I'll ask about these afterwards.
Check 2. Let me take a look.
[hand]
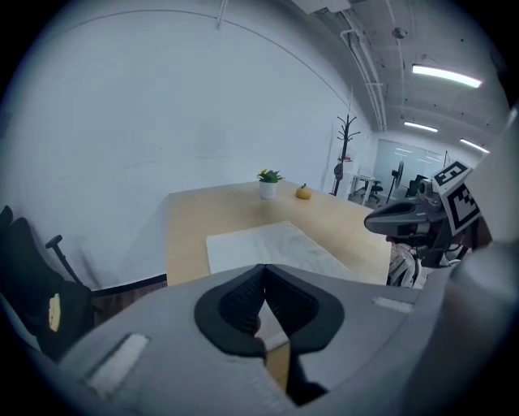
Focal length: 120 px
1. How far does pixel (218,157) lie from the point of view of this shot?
796 mm
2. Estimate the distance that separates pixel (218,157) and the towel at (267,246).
725 mm
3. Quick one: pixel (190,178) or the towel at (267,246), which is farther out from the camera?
pixel (190,178)
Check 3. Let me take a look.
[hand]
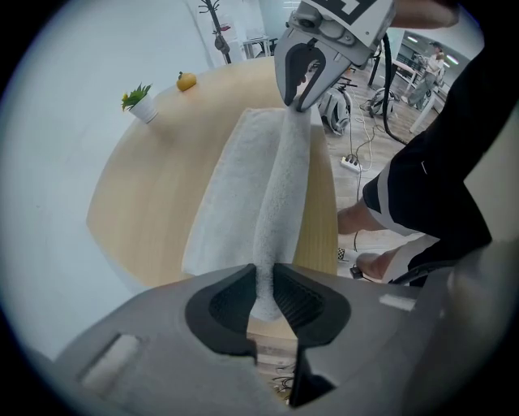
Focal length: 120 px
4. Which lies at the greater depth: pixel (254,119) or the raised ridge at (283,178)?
pixel (254,119)
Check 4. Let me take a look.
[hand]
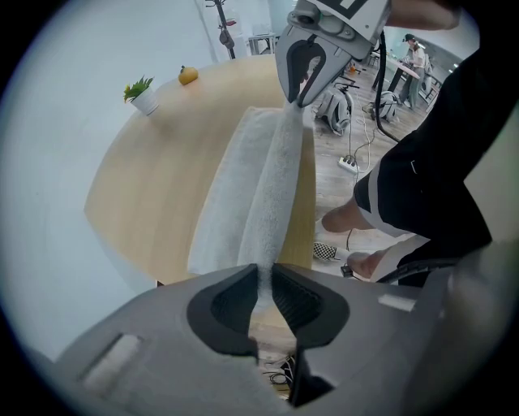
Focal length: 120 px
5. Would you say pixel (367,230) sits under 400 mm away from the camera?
no
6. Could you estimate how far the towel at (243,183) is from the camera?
162 mm
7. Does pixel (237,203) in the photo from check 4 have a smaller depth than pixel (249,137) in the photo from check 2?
yes
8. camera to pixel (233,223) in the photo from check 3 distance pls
144 mm
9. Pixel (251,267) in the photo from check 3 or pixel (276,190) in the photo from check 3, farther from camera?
pixel (276,190) in the photo from check 3
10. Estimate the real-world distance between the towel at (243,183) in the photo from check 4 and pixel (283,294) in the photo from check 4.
135 mm
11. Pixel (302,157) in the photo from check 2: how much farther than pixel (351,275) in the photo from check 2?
1114 mm
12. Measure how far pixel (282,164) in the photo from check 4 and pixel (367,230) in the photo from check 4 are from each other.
1042 mm
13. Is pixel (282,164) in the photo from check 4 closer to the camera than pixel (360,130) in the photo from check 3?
yes
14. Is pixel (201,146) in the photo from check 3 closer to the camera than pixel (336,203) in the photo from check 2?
yes
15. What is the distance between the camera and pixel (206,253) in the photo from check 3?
138 mm
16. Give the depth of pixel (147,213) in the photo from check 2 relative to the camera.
628 mm
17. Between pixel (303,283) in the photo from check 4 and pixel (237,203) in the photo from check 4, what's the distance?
114 mm
